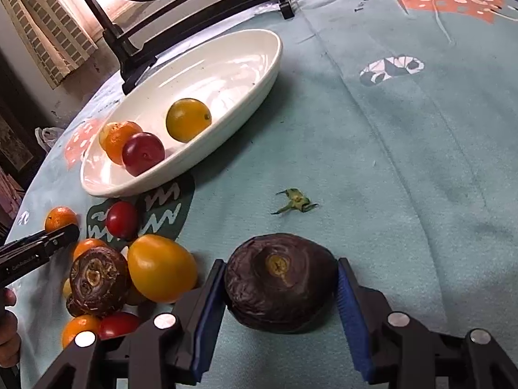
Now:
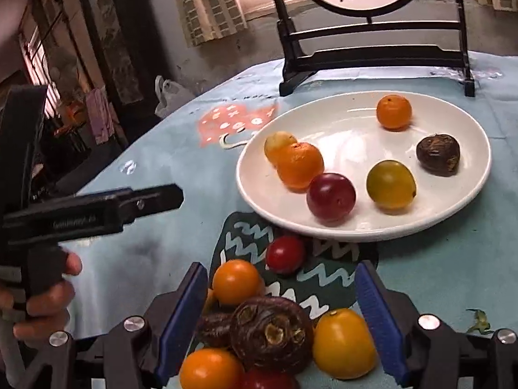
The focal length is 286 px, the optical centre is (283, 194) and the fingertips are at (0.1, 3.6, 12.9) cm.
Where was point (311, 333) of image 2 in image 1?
[127, 267]
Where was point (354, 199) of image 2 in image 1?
[161, 148]
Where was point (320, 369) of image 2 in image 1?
[151, 299]
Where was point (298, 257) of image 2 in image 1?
[130, 217]
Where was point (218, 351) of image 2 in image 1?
[84, 316]
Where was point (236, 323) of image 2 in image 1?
[72, 281]
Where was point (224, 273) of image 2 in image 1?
[76, 252]
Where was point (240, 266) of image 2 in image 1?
[89, 242]
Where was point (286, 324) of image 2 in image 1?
[99, 265]
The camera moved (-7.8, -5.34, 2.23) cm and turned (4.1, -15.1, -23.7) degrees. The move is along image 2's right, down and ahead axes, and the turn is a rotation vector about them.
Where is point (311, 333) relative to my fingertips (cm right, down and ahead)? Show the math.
In image 1: (127, 267)
Lens distortion: too large to triangulate
Depth by eye ~ 13.7 cm
Right of the camera ~ 1.5 cm
Down from the camera ~ 7.3 cm
Offset = (right, down, depth) - fingertips = (1.5, 7.3, 13.7) - (0.1, 3.6, 12.9) = (1.4, 3.7, 0.8) cm
If I closed now, would that point be between the fingertips? no
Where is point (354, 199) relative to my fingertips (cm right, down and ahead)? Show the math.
In image 1: (161, 148)
Lens distortion: too large to triangulate
Depth by eye ~ 22.1 cm
Right of the camera = (x - centre x) * depth / focal length = (354 - 283) * 22.1 / 286 = 5.5 cm
Down from the camera = (y - centre y) * depth / focal length = (199 - 194) * 22.1 / 286 = 0.4 cm
Offset = (right, down, depth) - fingertips = (5.5, 0.4, 22.1) - (0.1, 3.6, 12.9) = (5.4, -3.2, 9.2) cm
If I closed now, would that point be between the fingertips? no
